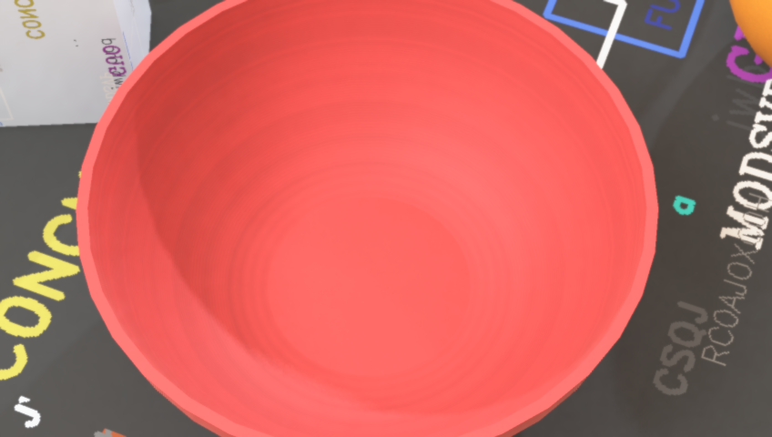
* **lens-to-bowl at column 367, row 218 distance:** 0.41 m.
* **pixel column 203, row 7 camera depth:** 0.45 m.
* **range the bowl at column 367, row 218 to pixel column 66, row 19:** 0.11 m.
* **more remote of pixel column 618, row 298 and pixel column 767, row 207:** Pixel column 767, row 207.
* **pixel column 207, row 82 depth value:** 0.39 m.
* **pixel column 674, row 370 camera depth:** 0.38 m.
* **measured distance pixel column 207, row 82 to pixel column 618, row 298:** 0.14 m.
